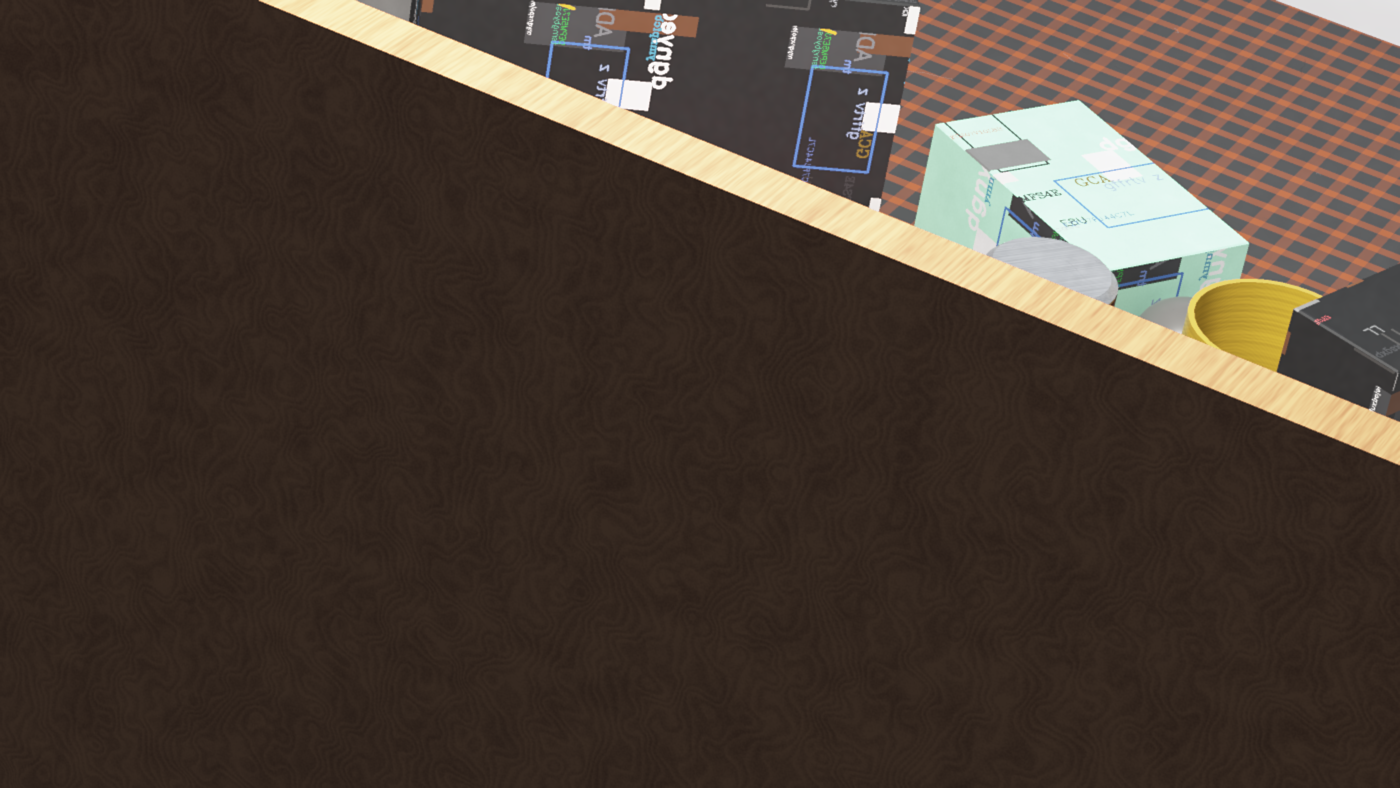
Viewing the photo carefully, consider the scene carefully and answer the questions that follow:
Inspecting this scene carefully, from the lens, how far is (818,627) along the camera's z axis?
1182 mm

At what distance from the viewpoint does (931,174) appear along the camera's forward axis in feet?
7.156

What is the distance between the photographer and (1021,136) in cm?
217.2

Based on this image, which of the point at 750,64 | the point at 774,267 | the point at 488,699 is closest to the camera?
the point at 774,267

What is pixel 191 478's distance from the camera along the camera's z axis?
127.9 centimetres

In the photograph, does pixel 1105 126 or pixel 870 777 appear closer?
pixel 870 777

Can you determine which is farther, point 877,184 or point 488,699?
point 877,184

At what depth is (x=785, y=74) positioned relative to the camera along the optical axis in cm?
176.3

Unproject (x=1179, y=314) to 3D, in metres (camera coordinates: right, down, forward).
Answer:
(0.242, -0.040, 2.064)

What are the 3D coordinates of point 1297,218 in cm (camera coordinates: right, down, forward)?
(33.4, -9.8, 228.2)

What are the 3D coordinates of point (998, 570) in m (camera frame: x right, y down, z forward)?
(0.084, 0.049, 1.143)

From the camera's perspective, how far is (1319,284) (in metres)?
2.223

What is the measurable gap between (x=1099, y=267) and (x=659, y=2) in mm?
319

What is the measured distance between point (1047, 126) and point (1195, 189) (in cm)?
14.3

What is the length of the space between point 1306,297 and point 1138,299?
10.5cm

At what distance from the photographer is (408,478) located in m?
1.235

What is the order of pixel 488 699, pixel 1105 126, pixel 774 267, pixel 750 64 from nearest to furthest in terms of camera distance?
pixel 774 267 → pixel 488 699 → pixel 750 64 → pixel 1105 126

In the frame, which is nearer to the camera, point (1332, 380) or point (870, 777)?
point (870, 777)

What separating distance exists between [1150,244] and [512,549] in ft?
3.029

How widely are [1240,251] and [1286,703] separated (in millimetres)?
1018

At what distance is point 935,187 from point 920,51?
0.221 meters

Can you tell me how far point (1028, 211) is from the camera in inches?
83.12

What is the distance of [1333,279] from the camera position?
223.0 cm
